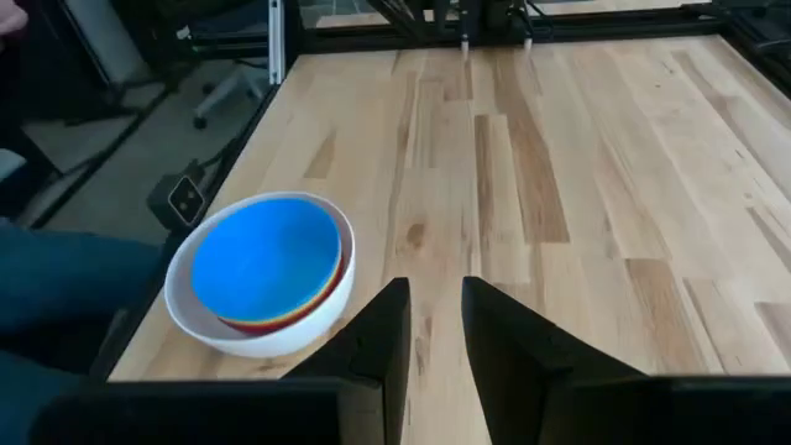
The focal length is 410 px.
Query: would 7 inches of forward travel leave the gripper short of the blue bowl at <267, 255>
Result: Yes
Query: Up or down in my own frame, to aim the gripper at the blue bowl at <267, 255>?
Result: Move down.
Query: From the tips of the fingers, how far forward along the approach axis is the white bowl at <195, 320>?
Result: Approximately 7 inches.
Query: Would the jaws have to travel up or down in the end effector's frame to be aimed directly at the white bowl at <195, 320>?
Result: Move the gripper down.
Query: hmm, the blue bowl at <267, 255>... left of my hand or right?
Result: Left, no doubt.
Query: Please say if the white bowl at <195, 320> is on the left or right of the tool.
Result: Confirmed: left.
